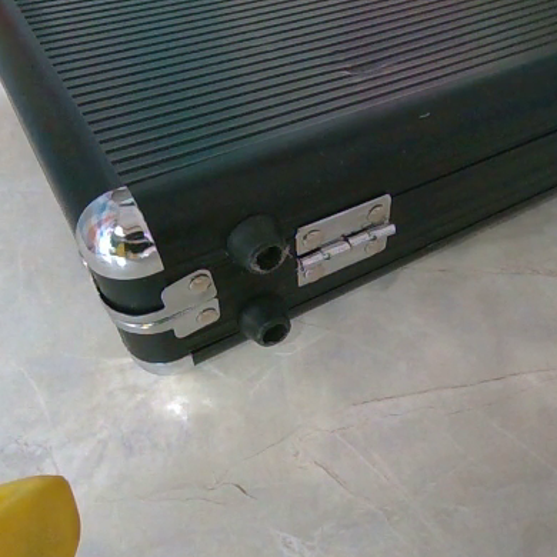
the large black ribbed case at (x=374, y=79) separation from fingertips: 0.122 meters.
